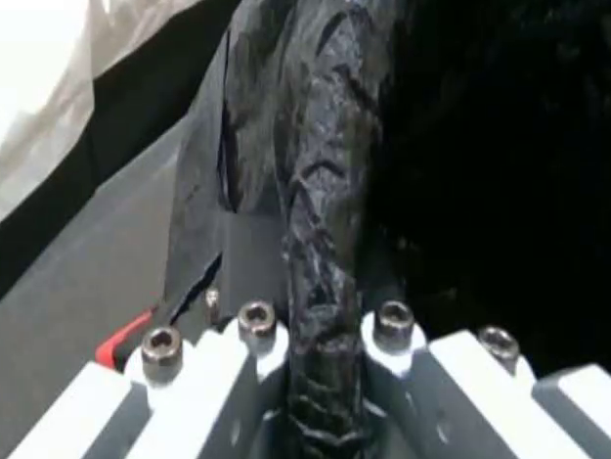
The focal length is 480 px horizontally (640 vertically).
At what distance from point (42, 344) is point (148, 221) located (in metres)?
0.183

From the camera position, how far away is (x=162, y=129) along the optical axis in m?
0.679

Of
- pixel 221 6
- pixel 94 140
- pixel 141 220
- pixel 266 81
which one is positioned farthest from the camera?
pixel 221 6

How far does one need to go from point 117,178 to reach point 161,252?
12.1 centimetres

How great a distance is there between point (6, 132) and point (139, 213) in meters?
0.264

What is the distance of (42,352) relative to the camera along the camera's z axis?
56.2cm

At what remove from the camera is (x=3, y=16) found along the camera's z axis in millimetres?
359

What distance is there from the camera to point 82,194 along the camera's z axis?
56.5cm

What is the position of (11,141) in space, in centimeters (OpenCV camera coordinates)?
(-25.8, -5.8, 38.9)

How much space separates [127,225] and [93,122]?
0.123 metres

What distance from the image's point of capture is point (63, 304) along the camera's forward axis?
0.570m

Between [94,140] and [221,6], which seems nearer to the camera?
[94,140]

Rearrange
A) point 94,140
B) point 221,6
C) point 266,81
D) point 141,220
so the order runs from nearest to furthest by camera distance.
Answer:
point 266,81 → point 94,140 → point 141,220 → point 221,6

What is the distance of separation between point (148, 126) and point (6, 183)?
0.257 metres

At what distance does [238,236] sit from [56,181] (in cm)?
47.6

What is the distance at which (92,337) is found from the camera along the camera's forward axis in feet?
2.061

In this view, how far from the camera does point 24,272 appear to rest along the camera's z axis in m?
0.511

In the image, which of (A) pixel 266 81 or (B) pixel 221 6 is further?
(B) pixel 221 6

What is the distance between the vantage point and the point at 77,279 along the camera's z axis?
1.890ft

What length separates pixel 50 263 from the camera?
535 millimetres

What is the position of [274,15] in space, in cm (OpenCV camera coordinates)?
(-0.9, -4.4, 12.9)

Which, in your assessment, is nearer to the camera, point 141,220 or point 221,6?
point 141,220

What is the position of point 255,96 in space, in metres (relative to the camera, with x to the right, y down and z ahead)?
(-0.014, -0.028, 0.133)
